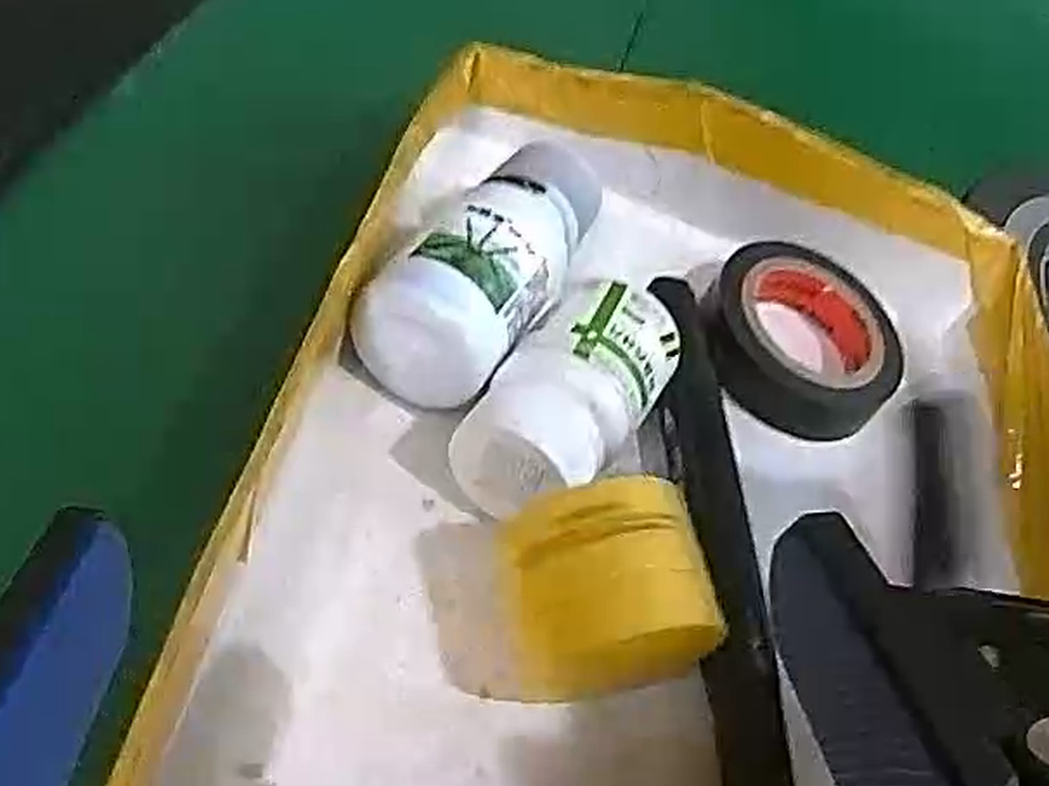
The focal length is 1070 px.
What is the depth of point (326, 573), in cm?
20.8
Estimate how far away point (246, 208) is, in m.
0.28
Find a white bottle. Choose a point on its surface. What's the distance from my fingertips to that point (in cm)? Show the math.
Where the fingertips would meet: pixel (447, 517), depth ≈ 13.1 cm
White bottle: pixel (442, 314), depth ≈ 22.9 cm
Ahead = object depth - fingertip depth = 22.9 - 13.1 = 9.8 cm
Right of the fingertips ≈ -0.1 cm
Down from the fingertips ≈ -1.9 cm
Distance = sqrt(ahead^2 + right^2 + down^2) = sqrt(9.8^2 + (-0.1)^2 + (-1.9)^2) = 10.0 cm
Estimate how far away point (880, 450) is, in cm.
28.1
